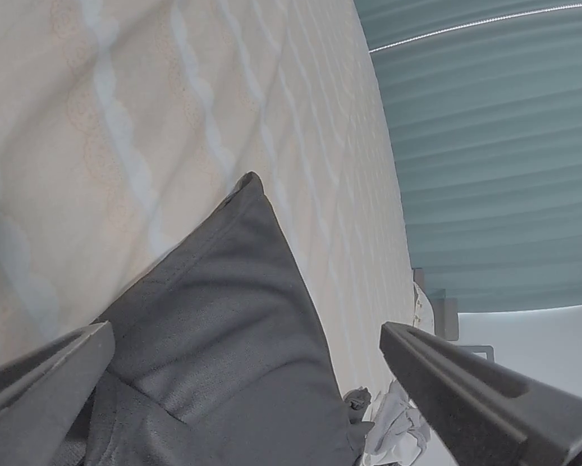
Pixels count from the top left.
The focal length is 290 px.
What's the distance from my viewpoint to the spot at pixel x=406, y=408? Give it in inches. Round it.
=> 28 in
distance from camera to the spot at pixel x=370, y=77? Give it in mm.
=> 924 mm
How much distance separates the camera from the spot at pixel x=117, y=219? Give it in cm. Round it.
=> 14 cm
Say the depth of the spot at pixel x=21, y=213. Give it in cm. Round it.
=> 9 cm
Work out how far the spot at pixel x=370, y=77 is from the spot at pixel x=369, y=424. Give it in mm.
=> 999 mm
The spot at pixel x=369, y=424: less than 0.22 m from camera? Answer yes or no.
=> no
